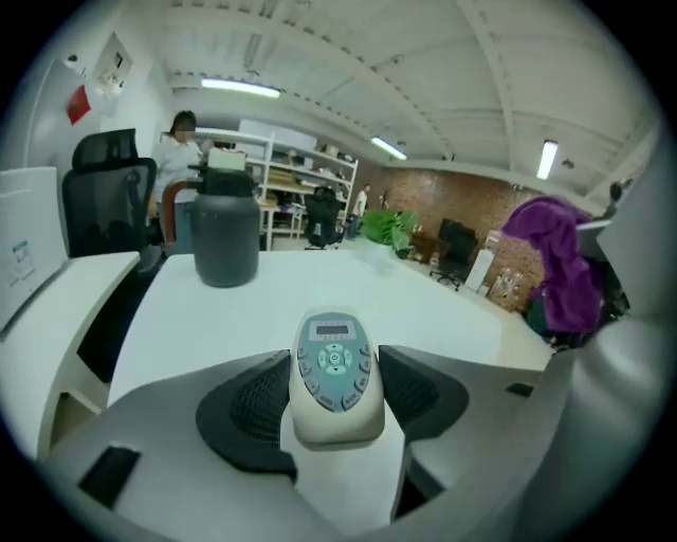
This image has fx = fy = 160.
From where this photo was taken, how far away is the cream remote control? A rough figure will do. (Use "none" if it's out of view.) 3 inches or so.
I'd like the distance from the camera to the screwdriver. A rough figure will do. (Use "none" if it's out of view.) none
